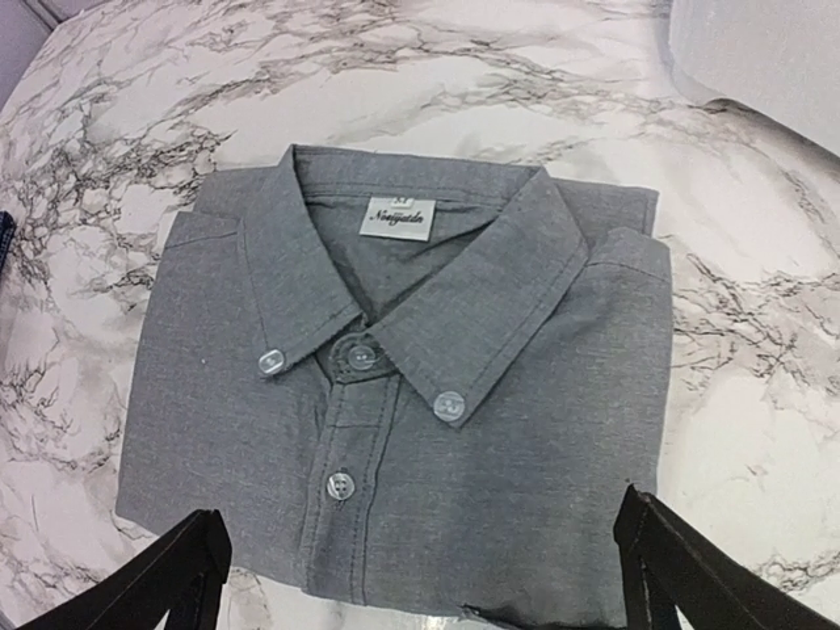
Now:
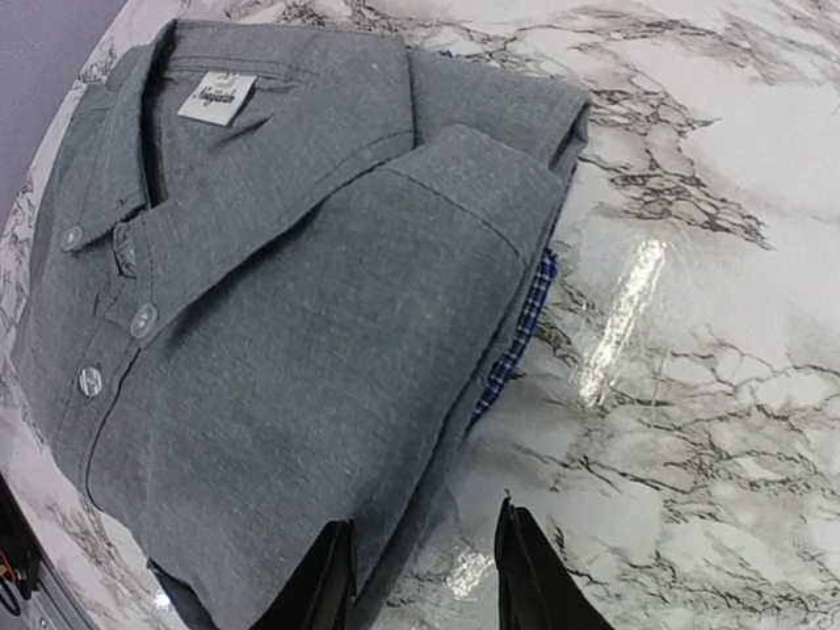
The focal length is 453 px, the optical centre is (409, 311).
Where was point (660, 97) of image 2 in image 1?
[205, 136]
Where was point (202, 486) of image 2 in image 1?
out of view
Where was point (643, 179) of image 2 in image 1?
[189, 184]
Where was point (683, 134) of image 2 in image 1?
[213, 150]
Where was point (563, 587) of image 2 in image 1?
on the gripper
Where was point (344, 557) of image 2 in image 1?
on the gripper
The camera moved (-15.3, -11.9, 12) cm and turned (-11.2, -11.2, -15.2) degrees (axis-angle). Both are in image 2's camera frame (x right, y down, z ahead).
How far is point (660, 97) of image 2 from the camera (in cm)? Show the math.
Match in image 1: (205, 136)
Lens distortion: too large to triangulate
Depth ≈ 15.6 cm
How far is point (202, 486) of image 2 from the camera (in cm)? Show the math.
Match in image 1: out of view, so can't triangulate
Depth ≈ 11.5 cm
